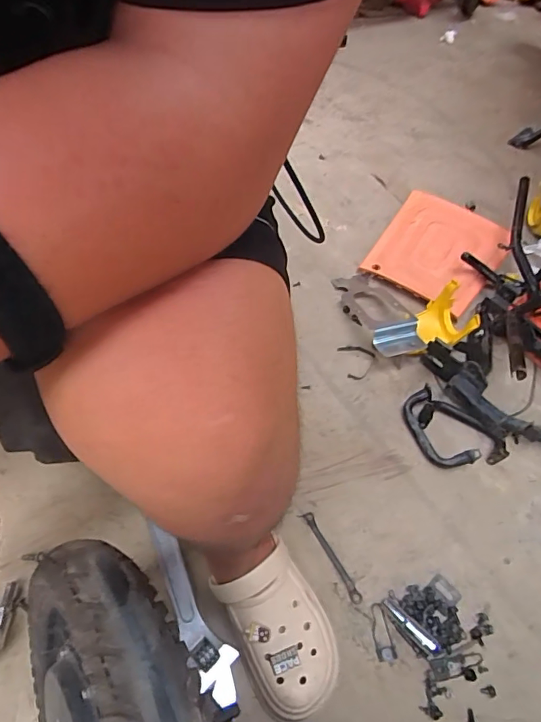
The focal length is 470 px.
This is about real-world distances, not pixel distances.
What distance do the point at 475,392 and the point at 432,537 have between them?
0.880ft

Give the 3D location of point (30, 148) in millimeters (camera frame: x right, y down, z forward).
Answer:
(-75, -66, 148)

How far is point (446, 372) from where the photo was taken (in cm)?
83.5

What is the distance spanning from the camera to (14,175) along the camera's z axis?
0.482 feet

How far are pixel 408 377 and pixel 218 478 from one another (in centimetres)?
69.9

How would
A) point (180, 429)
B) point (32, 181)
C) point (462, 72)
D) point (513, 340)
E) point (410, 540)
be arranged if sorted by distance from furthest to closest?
point (462, 72)
point (513, 340)
point (410, 540)
point (180, 429)
point (32, 181)

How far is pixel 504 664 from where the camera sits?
600 millimetres

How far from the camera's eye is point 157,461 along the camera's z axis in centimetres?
19.8

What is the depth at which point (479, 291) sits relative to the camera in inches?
38.51

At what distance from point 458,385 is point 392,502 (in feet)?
0.82

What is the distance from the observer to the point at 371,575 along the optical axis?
25.72 inches

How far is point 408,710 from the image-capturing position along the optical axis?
0.57 metres

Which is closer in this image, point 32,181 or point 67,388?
point 32,181

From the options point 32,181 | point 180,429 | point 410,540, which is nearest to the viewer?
point 32,181

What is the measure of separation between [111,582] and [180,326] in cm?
22.1

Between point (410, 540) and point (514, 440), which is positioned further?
point (514, 440)

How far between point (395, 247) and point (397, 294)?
13.5cm

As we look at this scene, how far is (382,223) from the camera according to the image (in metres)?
1.10

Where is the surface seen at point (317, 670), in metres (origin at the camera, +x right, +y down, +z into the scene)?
(0.055, 0.364, 0.531)

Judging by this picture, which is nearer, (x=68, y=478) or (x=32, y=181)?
(x=32, y=181)

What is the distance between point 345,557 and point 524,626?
10.40 inches

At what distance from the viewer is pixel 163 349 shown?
195 millimetres

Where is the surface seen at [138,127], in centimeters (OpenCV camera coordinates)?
(-4.4, -7.8, 15.9)
